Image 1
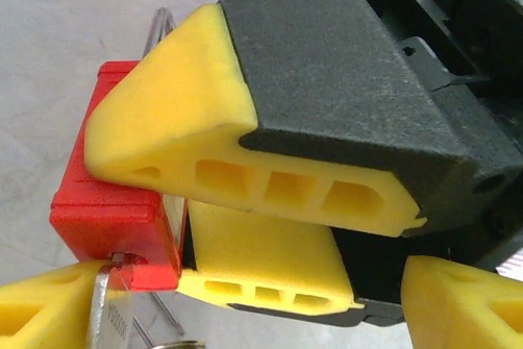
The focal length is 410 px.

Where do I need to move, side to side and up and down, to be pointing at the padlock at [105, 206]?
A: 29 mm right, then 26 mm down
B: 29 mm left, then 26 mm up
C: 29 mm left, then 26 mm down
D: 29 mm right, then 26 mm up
B: 29 mm left, then 26 mm up
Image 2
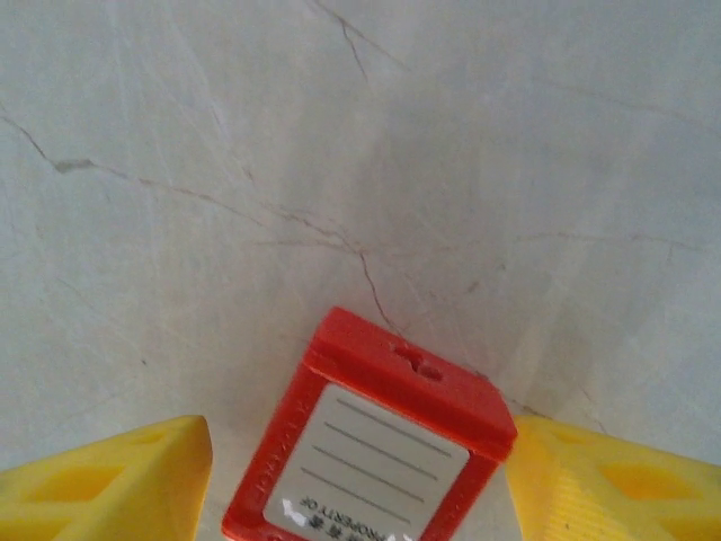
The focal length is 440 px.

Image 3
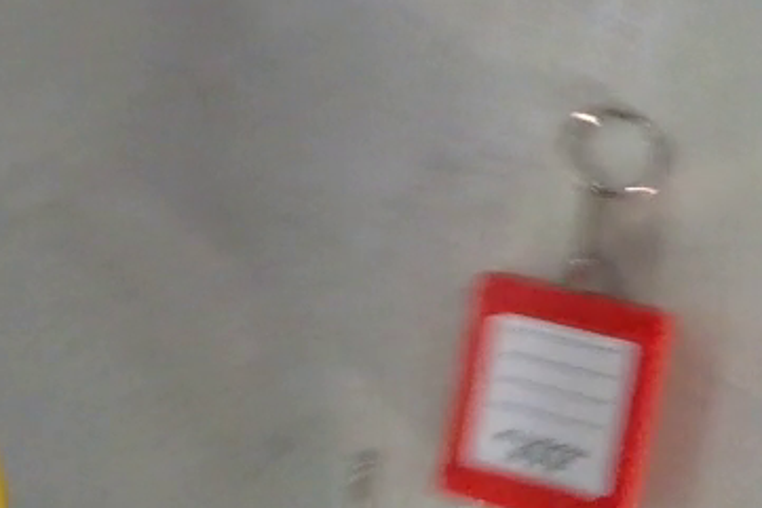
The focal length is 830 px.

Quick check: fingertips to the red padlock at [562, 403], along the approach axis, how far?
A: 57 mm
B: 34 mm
A: 57 mm
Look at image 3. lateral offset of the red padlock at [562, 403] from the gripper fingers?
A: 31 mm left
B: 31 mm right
B: 31 mm right
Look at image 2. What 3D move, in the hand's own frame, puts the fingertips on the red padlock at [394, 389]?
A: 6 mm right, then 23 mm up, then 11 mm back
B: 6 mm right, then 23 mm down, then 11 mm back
A: 6 mm right, then 23 mm up, then 11 mm back
